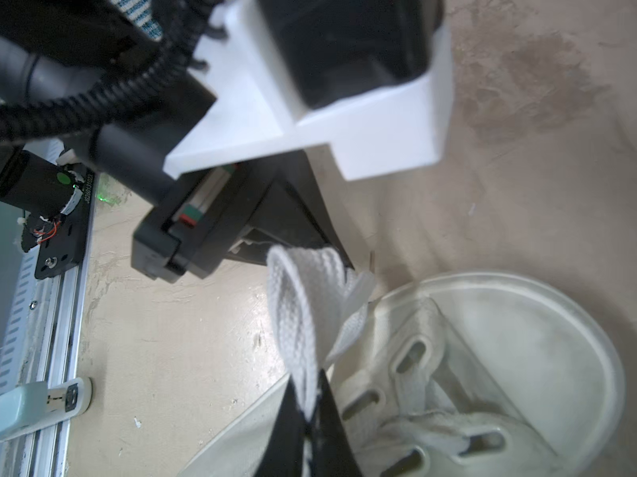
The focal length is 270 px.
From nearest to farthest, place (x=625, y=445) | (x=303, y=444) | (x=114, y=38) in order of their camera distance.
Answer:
(x=303, y=444), (x=114, y=38), (x=625, y=445)

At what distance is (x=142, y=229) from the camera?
8.5 centimetres

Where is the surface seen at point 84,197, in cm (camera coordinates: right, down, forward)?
(-30.6, -5.0, 33.8)

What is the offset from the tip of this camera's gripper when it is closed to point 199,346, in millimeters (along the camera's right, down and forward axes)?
(-94, 34, 124)

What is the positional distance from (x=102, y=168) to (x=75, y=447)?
0.860ft

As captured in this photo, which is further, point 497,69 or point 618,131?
point 497,69

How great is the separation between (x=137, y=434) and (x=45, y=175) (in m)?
0.299

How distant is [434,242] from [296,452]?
0.154 meters

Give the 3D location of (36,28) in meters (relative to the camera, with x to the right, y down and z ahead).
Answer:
(-0.088, -0.061, 0.079)

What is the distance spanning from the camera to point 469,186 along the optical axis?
18.9 cm

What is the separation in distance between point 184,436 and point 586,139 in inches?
13.14

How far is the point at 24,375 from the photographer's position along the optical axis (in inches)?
10.79

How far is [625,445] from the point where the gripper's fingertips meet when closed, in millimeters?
153

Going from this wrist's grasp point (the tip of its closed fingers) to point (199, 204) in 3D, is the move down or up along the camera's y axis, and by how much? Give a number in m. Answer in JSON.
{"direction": "up", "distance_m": 0.061}

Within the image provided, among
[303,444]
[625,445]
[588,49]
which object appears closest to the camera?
[303,444]

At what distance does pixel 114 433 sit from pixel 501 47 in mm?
430

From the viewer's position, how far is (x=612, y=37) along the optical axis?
0.190m

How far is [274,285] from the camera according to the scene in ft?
0.294

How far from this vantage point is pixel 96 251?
304mm

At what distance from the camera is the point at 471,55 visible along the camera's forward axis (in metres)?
0.222

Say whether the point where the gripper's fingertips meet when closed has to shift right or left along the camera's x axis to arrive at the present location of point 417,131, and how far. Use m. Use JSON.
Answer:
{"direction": "right", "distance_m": 0.027}

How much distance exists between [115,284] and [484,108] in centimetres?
37.1

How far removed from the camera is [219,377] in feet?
0.671

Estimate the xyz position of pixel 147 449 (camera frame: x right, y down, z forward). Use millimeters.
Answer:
(-133, 154, 205)

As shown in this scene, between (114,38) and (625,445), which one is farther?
(625,445)

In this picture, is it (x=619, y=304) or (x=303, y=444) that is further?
(x=619, y=304)

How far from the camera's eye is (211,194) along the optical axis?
0.098 m
